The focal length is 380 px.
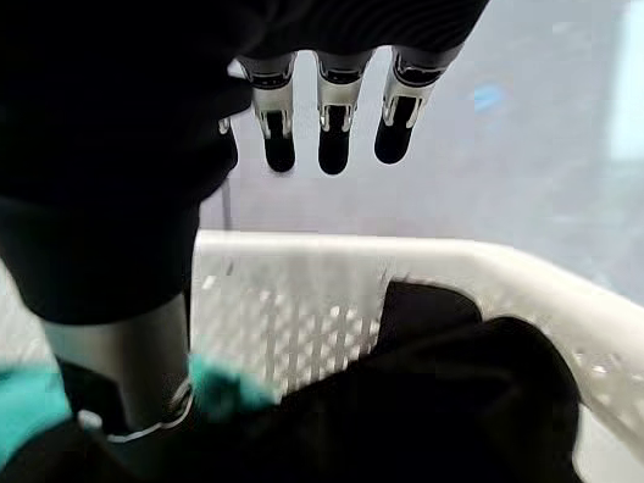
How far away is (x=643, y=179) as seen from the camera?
37.5 centimetres

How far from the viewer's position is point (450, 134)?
419mm

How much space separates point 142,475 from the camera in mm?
109

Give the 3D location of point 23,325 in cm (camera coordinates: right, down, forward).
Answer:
(-17.8, 5.0, 21.8)

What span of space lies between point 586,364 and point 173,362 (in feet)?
0.55

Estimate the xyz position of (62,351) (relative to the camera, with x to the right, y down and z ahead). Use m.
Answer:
(-0.058, 0.025, 0.082)

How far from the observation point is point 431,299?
248 millimetres

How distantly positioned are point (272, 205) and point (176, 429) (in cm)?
40.3

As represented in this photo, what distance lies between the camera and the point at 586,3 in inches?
14.49

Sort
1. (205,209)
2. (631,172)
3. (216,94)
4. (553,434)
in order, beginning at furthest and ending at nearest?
(205,209) > (631,172) > (553,434) > (216,94)

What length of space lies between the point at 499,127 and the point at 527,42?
3.12 inches

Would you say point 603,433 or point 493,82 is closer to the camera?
point 603,433

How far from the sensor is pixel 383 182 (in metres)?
0.45

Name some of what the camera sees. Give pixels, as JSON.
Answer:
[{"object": "black garment", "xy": [440, 431]}]

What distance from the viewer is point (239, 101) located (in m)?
0.07

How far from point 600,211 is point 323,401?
0.37 metres

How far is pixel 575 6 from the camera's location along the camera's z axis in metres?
0.37

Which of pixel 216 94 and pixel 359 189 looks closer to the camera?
pixel 216 94
